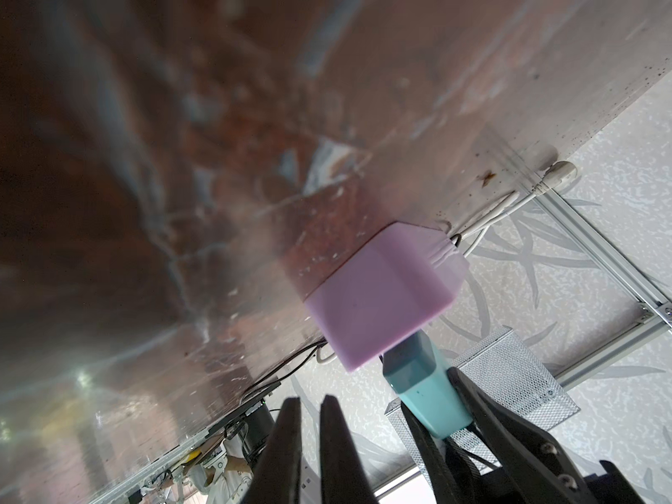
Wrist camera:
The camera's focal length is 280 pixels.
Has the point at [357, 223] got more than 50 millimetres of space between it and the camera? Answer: Yep.
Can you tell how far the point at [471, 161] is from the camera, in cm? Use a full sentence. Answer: Measured from the camera, the point at [471, 161] is 10 centimetres away.
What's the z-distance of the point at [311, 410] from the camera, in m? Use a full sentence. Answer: In this image, the depth of the point at [311, 410] is roughly 0.85 metres.
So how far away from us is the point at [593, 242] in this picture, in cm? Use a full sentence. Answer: Seen from the camera, the point at [593, 242] lies at a depth of 71 centimetres.
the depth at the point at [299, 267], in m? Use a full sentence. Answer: The range from the camera to the point at [299, 267] is 0.07 metres.
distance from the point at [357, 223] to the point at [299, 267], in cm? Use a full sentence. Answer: Going straight from the point at [357, 223] to the point at [299, 267] covers 2 centimetres.
